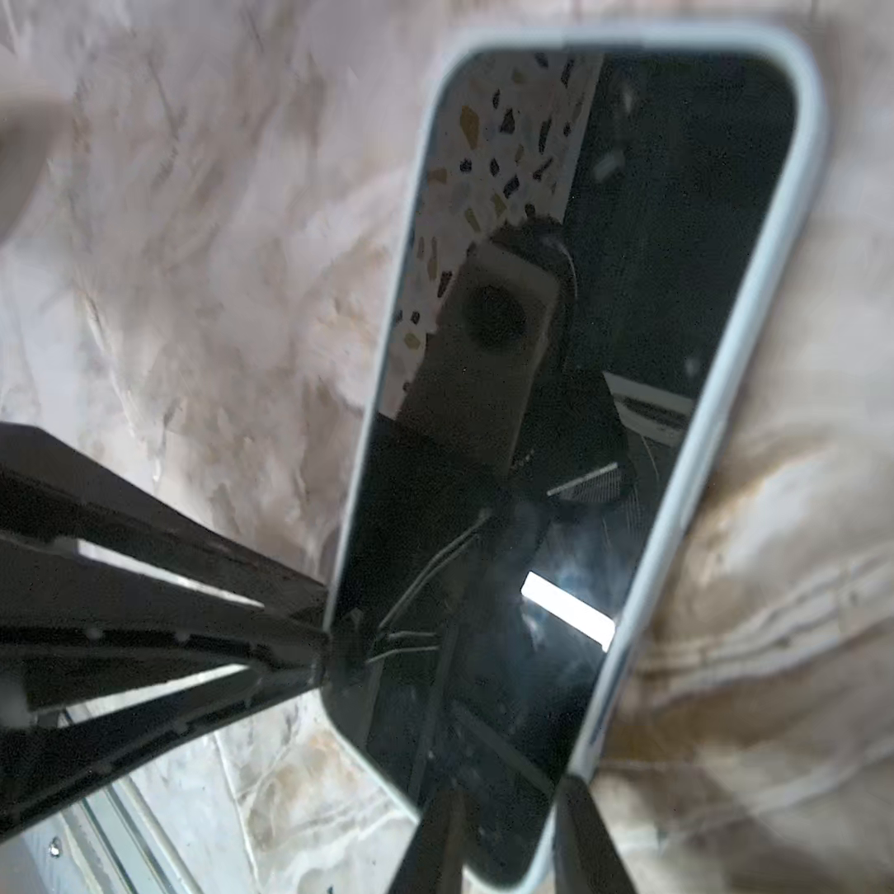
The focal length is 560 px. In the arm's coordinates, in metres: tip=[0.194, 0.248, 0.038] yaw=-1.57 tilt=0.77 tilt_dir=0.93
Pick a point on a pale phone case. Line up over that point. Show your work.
Pale phone case: at (720, 411)
Going straight down, the gripper lands at: (553, 768)
Offset right in the image ≈ 0.029 m
Offset up in the image ≈ 0.062 m
Image right, in the arm's axes = (cos(yaw), sin(yaw)) = (cos(-1.57), sin(-1.57)) = (0.001, -1.000)
Image up, in the arm's axes = (-sin(yaw), cos(yaw)) = (1.000, 0.001)
Move = offset right × image right + offset up × image up = 0.029 × (0.001, -1.000) + 0.062 × (1.000, 0.001) = (0.062, -0.029) m
Target = tip + move = (0.194, 0.248) + (0.062, -0.029) = (0.256, 0.219) m
Length of the move = √(0.062² + (-0.029)²) = 0.068 m
Lined up before the move (within 0.02 m)? 0.068 ≥ 0.02, so no
